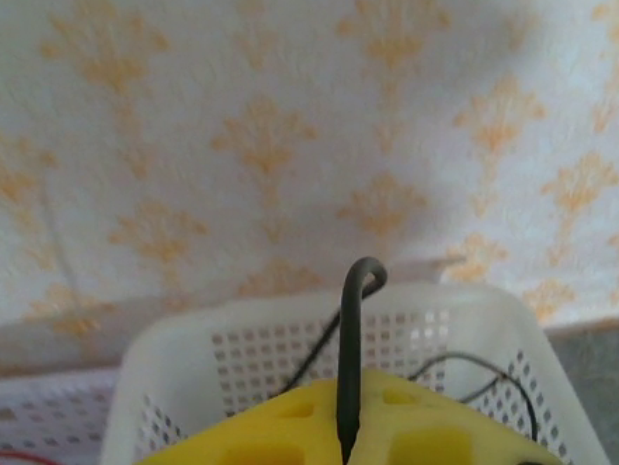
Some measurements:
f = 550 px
- lilac basket position in the image: (6,420)
